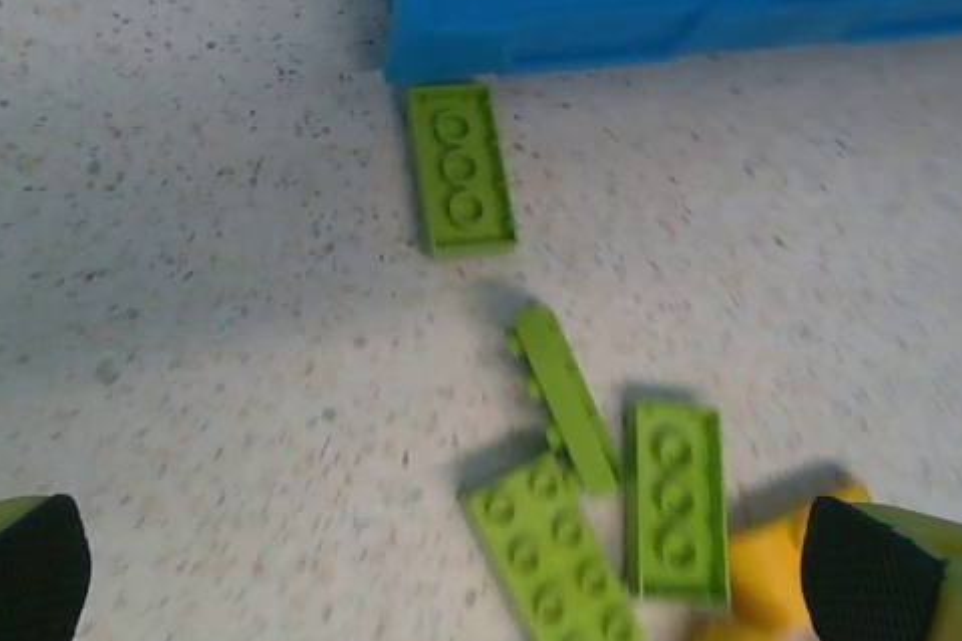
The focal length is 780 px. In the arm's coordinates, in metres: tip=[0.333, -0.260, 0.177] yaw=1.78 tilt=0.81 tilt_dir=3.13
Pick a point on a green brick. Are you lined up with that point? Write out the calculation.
Green brick: at (565, 591)
Going straight down, the gripper lands at: (329, 521)
Gap right in the picture ~ 0.071 m
Gap up in the picture ~ -0.020 m
Picture right, in the arm's axes = (cos(yaw), sin(yaw)) = (cos(1.78), sin(1.78)) = (-0.208, 0.978)
Picture up, in the arm's axes = (-sin(yaw), cos(yaw)) = (-0.978, -0.208)
Move = gap right * picture right + gap up * picture up = 0.071 * (-0.208, 0.978) + (-0.020) * (-0.978, -0.208) = (0.005, 0.074) m
New position = tip + move = (0.333, -0.260) + (0.005, 0.074) = (0.338, -0.186) m
Length of the move = sqrt(0.005**2 + 0.074**2) = 0.074 m
Lined up (within 0.02 m)? 0.074 >= 0.02, so no
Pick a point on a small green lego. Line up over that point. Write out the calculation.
Small green lego: at (677, 515)
Going straight down, the gripper lands at: (329, 521)
Gap right in the picture ~ 0.115 m
Gap up in the picture ~ 0.002 m
Picture right, in the arm's axes = (cos(yaw), sin(yaw)) = (cos(1.78), sin(1.78)) = (-0.208, 0.978)
Picture up, in the arm's axes = (-sin(yaw), cos(yaw)) = (-0.978, -0.208)
Move = gap right * picture right + gap up * picture up = 0.115 * (-0.208, 0.978) + 0.002 * (-0.978, -0.208) = (-0.026, 0.112) m
New position = tip + move = (0.333, -0.260) + (-0.026, 0.112) = (0.307, -0.148) m
Length of the move = sqrt((-0.026)**2 + 0.112**2) = 0.115 m
Already lined up (within 0.02 m)? 0.115 >= 0.02, so no
